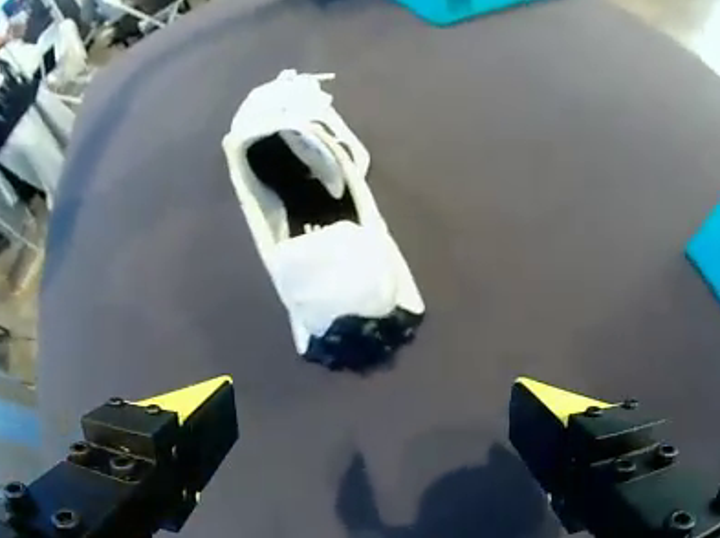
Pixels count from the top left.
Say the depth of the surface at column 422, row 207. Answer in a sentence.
I'd estimate 0.313 m.
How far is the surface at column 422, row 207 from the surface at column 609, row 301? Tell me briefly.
Roughly 0.168 m in a straight line.
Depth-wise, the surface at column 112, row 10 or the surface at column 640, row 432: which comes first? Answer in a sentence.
The surface at column 640, row 432 is closest.
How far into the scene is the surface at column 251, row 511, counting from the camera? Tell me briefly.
Roughly 0.229 m from the viewpoint.
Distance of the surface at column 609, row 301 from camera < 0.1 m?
No
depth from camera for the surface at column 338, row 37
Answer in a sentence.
Its depth is about 0.478 m.
